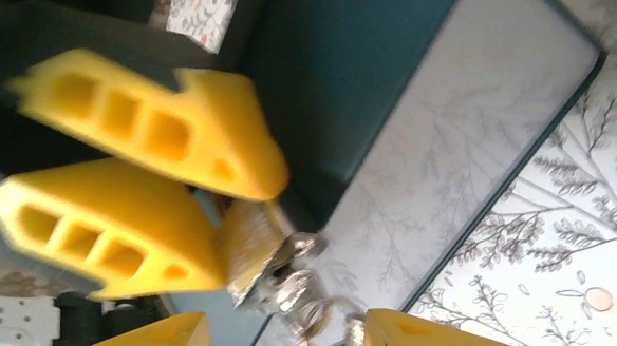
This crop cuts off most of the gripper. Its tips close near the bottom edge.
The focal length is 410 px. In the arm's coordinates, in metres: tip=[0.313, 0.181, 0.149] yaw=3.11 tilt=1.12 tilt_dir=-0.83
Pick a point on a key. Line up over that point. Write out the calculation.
Key: at (295, 263)
Spot straight below the gripper: (560, 301)
Gap right in the image ≈ -0.005 m
Gap up in the image ≈ 0.015 m
Image right, in the arm's axes = (cos(yaw), sin(yaw)) = (cos(3.11), sin(3.11)) = (-1.000, 0.032)
Image up, in the arm's axes = (-sin(yaw), cos(yaw)) = (-0.032, -1.000)
Move = gap right × image right + gap up × image up = -0.005 × (-1.000, 0.032) + 0.015 × (-0.032, -1.000) = (0.005, -0.015) m
Goal = tip + move = (0.313, 0.181) + (0.005, -0.015) = (0.318, 0.166) m
Length of the move = √(0.005² + (-0.015)²) = 0.016 m
Lined up already (within 0.02 m)? 0.016 < 0.02, so yes
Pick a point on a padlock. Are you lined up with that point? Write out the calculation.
Padlock: at (247, 236)
Spot straight below the gripper: (560, 301)
Gap right in the image ≈ -0.015 m
Gap up in the image ≈ 0.023 m
Image right, in the arm's axes = (cos(yaw), sin(yaw)) = (cos(3.11), sin(3.11)) = (-1.000, 0.032)
Image up, in the arm's axes = (-sin(yaw), cos(yaw)) = (-0.032, -1.000)
Move = gap right × image right + gap up × image up = -0.015 × (-1.000, 0.032) + 0.023 × (-0.032, -1.000) = (0.014, -0.023) m
Goal = tip + move = (0.313, 0.181) + (0.014, -0.023) = (0.327, 0.158) m
Length of the move = √(0.014² + (-0.023)²) = 0.027 m
Lined up (within 0.02 m)? 0.027 ≥ 0.02, so no
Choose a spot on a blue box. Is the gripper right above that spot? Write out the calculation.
Blue box: at (385, 99)
Spot straight below the gripper: (560, 301)
Gap right in the image ≈ 0.022 m, after correcting for the viewing angle (in raw pixels, the point is left of the landing spot)
Gap up in the image ≈ 0.051 m
Image right, in the arm's axes = (cos(yaw), sin(yaw)) = (cos(3.11), sin(3.11)) = (-1.000, 0.032)
Image up, in the arm's axes = (-sin(yaw), cos(yaw)) = (-0.032, -1.000)
Move = gap right × image right + gap up × image up = 0.022 × (-1.000, 0.032) + 0.051 × (-0.032, -1.000) = (-0.024, -0.050) m
Goal = tip + move = (0.313, 0.181) + (-0.024, -0.050) = (0.289, 0.131) m
Length of the move = √((-0.024)² + (-0.050)²) = 0.055 m
Lined up (within 0.02 m)? 0.055 ≥ 0.02, so no
